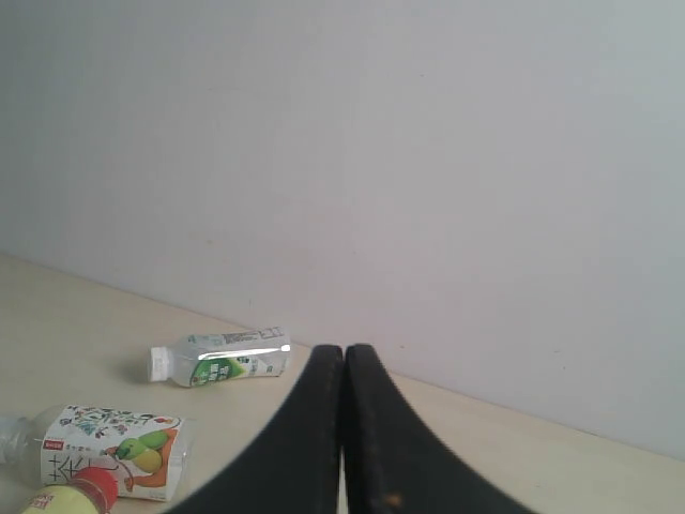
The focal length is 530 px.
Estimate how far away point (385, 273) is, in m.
0.73
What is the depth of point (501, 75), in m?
0.62
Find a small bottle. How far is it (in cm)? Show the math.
Pixel: (200, 359)
Edge pixels: (147, 365), (290, 351)
Size in pixels = sqrt((290 - 147)^2 + (365 - 351)^2) = 144 px
Real size: about 17.5 cm
Distance = focal length * real size / size in pixels = 530 * 17.5 / 144 = 64.4 cm
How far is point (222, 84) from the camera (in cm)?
74.5
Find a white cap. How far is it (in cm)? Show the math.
Pixel: (161, 356)
Edge pixels: (160, 347), (160, 380)
Size in pixels = 380 - 347 = 33 px
Real size: about 4.0 cm
Distance = focal length * real size / size in pixels = 530 * 4.0 / 33 = 64.2 cm
